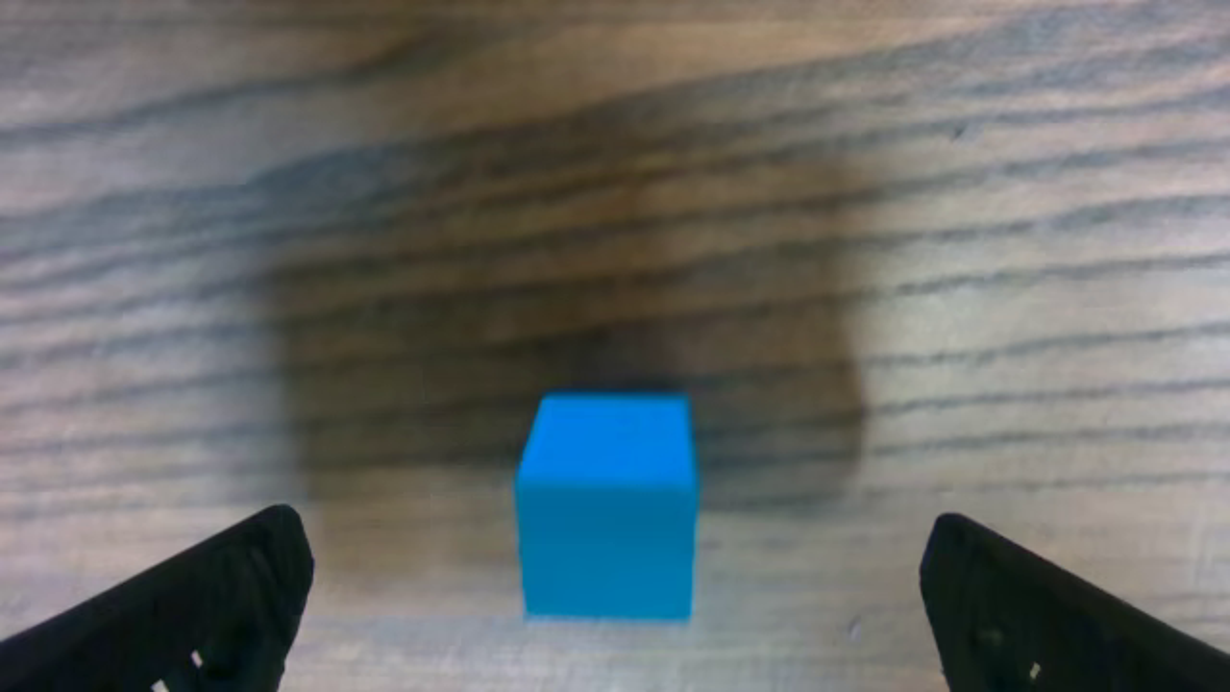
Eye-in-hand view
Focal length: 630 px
Could a parallel gripper set to 1 cm close around the blue cube? Answer: no
Find the depth of the blue cube. Measure in centimeters. Answer: 8.9
